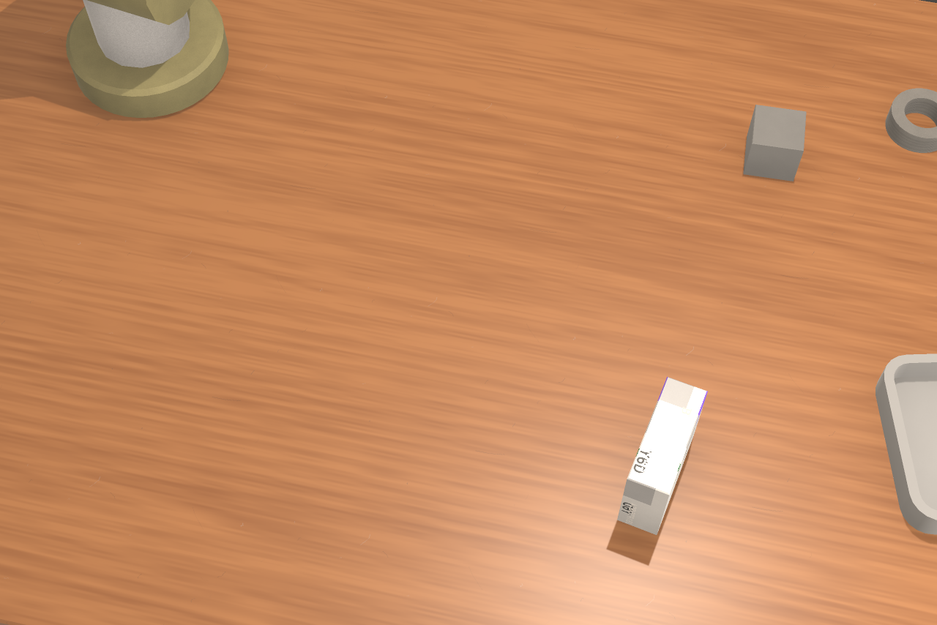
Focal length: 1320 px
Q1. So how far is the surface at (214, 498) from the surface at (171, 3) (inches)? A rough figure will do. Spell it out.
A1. fifteen inches

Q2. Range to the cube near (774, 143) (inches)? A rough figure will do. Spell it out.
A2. forty-one inches

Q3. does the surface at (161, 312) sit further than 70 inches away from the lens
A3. no

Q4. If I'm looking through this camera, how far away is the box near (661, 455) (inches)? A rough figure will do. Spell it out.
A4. thirty-four inches

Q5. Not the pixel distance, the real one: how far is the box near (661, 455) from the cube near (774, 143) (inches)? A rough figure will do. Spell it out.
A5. twelve inches

